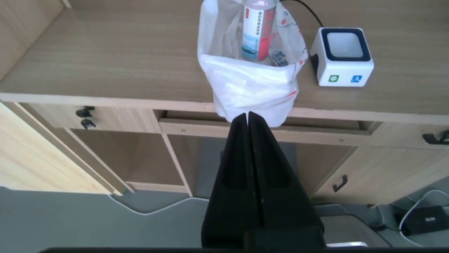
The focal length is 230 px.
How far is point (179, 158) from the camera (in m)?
0.78
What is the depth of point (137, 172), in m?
1.01
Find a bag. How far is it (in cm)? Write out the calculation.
Location: (245, 77)
Endpoints: (198, 59), (301, 66)
Apparent size = √((301 - 198)² + (66 - 59)²) = 103 px
Real size ≈ 17.4 cm
Distance from the camera = focal length · real size / apparent size = 230 · 17.4 / 103 = 38.9 cm
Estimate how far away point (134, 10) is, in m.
0.66
